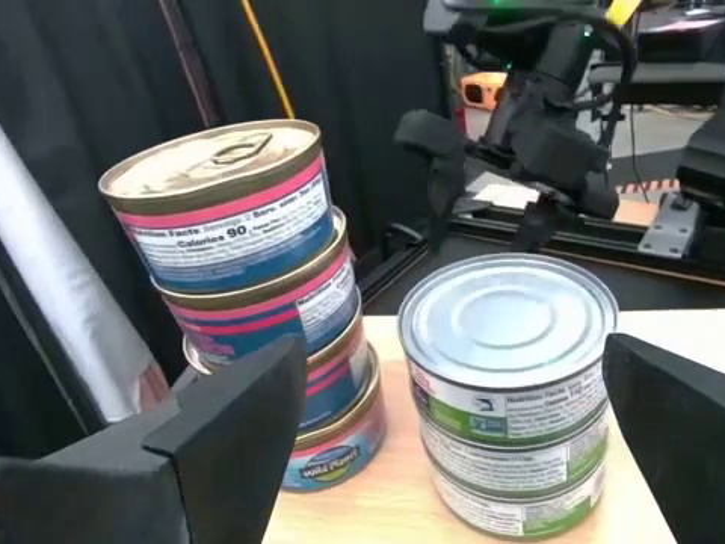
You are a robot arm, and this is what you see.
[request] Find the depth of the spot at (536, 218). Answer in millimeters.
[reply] It's about 403 millimeters away.
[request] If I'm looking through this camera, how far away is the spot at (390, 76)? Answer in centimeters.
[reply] About 184.7 centimeters.
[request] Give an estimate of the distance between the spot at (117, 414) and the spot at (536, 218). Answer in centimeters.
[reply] Best guess: 128.1 centimeters.
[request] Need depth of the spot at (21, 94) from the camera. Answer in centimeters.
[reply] Roughly 107.1 centimeters from the viewpoint.
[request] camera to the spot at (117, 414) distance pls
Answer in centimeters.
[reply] 132.6 centimeters or so.
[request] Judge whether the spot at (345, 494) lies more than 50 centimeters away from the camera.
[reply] No
